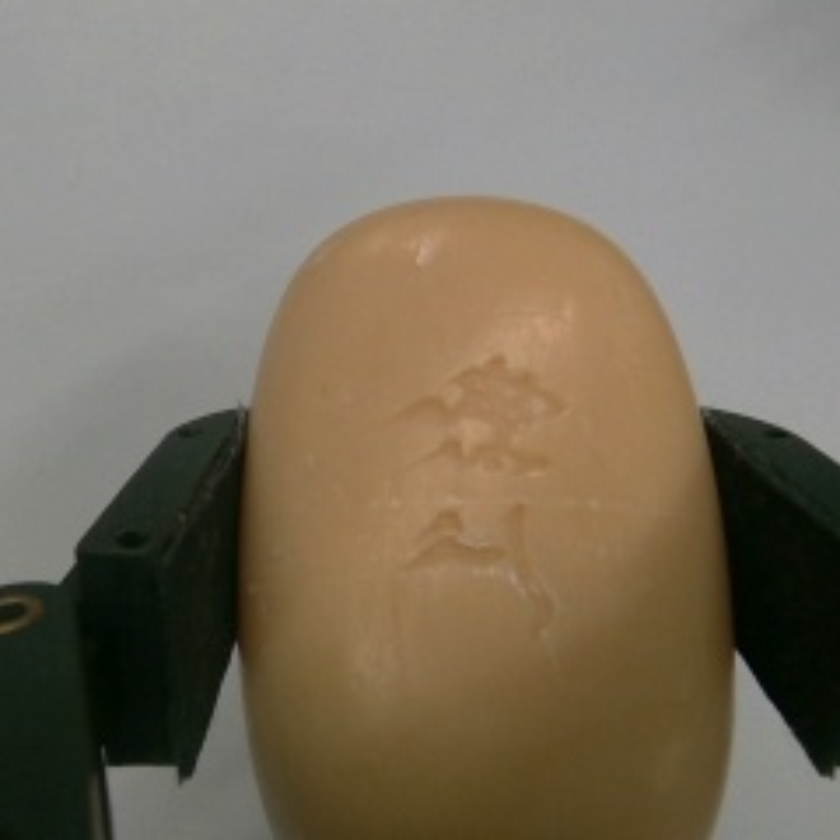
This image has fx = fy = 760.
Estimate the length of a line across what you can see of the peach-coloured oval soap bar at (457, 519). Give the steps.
Physical size ≈ 5.2 cm
Opposite edges: (246, 519), (719, 519)
Apparent size = 719 - 246 = 473 px
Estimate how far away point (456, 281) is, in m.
0.085
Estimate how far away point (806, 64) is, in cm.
26.5
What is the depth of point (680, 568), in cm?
7.7
